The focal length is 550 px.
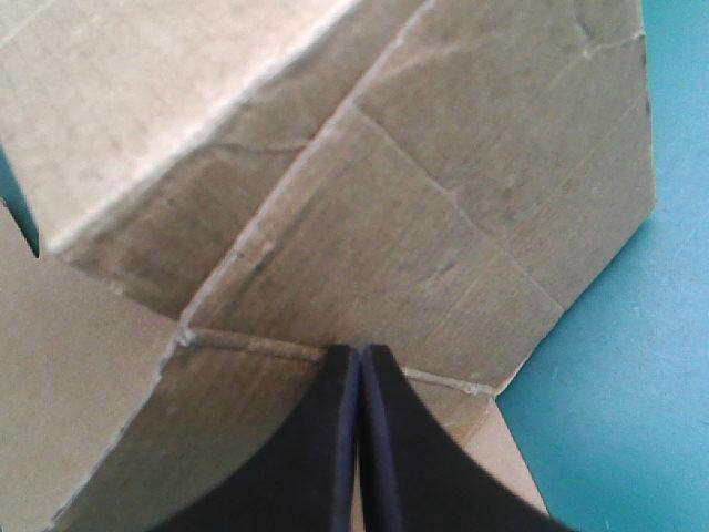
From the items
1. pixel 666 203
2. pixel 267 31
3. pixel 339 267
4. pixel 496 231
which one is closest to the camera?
pixel 267 31

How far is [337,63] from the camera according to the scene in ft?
0.26

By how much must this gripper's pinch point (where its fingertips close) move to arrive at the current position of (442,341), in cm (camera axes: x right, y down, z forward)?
(2.4, -0.3, 3.3)

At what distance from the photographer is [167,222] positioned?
0.08 metres

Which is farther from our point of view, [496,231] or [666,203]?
[666,203]

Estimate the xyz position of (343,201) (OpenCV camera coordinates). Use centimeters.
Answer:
(-0.2, -0.7, 9.6)

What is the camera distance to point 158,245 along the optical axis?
0.08 meters

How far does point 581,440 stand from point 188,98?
0.21 meters

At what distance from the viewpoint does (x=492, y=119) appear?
0.11m

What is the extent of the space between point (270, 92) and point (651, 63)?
0.24 metres

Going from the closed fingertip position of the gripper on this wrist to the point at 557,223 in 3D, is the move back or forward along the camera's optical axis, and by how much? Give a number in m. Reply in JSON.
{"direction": "forward", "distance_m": 0.039}

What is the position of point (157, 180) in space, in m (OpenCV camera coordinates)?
(-0.026, -0.008, 0.073)

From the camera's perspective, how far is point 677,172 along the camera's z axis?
0.783 feet

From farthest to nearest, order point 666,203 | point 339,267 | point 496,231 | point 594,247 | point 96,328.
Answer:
point 96,328
point 666,203
point 594,247
point 496,231
point 339,267

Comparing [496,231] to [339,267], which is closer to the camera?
[339,267]

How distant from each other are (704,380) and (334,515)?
20.3 centimetres

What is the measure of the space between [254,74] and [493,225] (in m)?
0.08

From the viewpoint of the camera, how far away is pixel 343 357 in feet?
0.36

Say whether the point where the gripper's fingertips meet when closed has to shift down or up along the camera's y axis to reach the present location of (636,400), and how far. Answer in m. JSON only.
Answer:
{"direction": "down", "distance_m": 0.031}

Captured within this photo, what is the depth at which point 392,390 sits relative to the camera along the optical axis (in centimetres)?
9.7

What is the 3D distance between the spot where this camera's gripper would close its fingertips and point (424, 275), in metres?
0.03

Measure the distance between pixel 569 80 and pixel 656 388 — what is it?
0.15 meters

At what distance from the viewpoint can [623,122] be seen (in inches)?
5.87

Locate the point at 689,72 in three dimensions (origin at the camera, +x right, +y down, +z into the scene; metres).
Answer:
(0.152, -0.076, 0.250)

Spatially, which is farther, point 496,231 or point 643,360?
point 643,360

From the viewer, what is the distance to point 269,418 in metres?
0.12

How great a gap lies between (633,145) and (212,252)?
135mm
